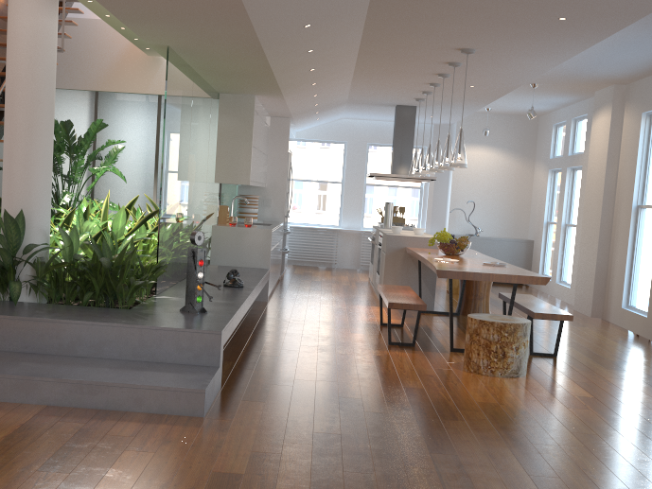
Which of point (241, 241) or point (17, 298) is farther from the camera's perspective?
point (241, 241)

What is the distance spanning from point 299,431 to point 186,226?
146 inches

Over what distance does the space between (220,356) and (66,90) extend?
5963 mm

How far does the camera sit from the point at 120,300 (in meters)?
5.88

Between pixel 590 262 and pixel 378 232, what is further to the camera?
pixel 378 232

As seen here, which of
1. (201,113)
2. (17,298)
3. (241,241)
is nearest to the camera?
(17,298)

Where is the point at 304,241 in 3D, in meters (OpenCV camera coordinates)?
(-0.38, -0.05, 14.42)

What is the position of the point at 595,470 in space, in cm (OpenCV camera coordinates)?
(129, 109, 405)

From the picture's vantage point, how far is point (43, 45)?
5590 millimetres

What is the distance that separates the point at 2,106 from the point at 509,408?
16.9 ft

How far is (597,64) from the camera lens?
863 cm

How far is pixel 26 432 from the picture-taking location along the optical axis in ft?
12.9

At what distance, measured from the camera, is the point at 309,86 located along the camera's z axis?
9007 millimetres

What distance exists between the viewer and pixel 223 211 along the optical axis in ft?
32.0

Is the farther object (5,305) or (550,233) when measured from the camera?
(550,233)

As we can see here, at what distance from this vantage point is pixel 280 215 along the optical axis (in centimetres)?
1180

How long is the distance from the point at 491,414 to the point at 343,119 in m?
9.85

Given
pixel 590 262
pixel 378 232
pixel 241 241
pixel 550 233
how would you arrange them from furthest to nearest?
1. pixel 550 233
2. pixel 378 232
3. pixel 590 262
4. pixel 241 241

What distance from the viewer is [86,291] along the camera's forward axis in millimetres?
5688

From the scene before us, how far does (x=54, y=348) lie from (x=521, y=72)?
208 inches

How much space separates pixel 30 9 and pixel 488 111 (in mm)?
8710

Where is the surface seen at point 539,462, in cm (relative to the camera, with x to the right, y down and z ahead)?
(104, 106, 411)

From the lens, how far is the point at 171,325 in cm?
508
